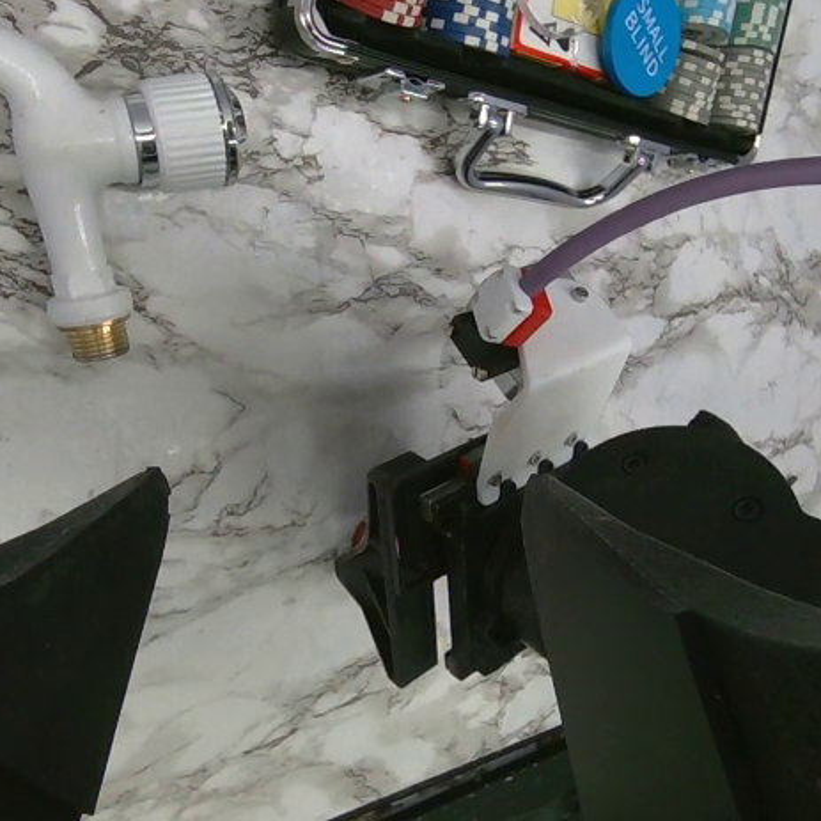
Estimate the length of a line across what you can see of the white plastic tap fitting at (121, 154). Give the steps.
Real size ≈ 7.3 cm
Edges: (28, 190), (239, 111)
Size in pixels = √((239 − 28)² + (190 − 111)²) = 225 px
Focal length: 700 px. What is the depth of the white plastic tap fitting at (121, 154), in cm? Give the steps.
Depth = focal length × real size ÷ size in pixels = 700 × 7.3 ÷ 225 = 22.7 cm
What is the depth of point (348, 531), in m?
0.352
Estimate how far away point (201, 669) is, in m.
0.325
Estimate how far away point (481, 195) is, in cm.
34.3
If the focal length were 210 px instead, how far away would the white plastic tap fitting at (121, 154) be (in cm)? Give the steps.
Depth = focal length × real size ÷ size in pixels = 210 × 7.3 ÷ 225 = 6.8 cm
